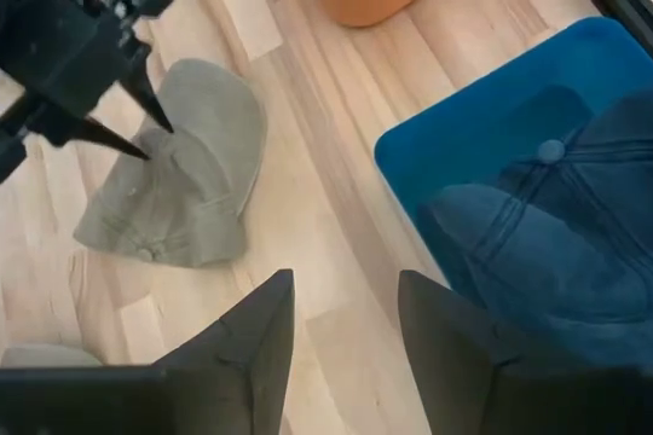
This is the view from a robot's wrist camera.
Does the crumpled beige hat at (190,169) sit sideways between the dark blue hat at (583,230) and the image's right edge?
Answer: no
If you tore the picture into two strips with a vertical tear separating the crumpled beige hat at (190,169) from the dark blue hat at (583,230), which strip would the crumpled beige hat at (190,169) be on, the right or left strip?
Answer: left
